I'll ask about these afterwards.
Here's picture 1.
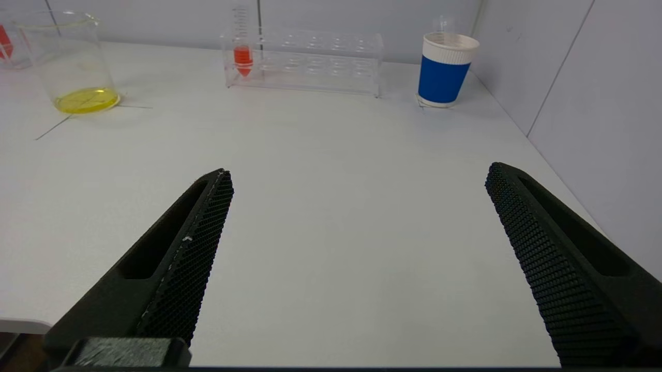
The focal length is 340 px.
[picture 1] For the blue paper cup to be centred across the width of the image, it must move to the left.
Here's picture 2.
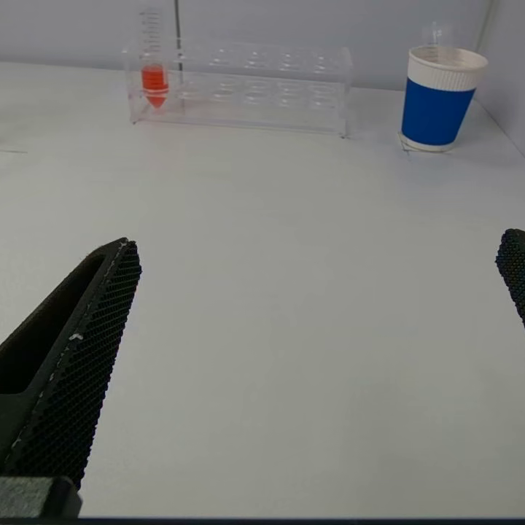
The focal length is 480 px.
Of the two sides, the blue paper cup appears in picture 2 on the right.
